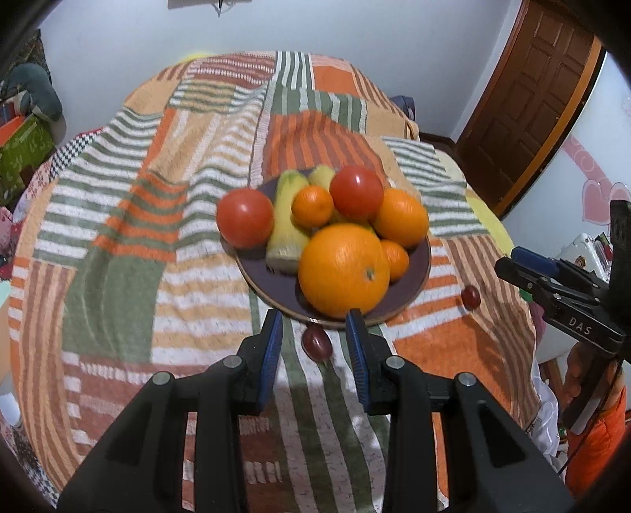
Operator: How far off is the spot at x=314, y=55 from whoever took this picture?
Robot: Approx. 550mm
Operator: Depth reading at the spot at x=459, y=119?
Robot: Approx. 1682mm
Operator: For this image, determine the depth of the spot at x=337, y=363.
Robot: Approx. 166mm
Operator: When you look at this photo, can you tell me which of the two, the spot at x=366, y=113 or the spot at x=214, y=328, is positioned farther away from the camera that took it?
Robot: The spot at x=366, y=113
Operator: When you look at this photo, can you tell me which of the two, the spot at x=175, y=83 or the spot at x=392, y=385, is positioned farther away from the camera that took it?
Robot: The spot at x=175, y=83
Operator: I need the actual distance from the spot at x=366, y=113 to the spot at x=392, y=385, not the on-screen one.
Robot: Approx. 513mm
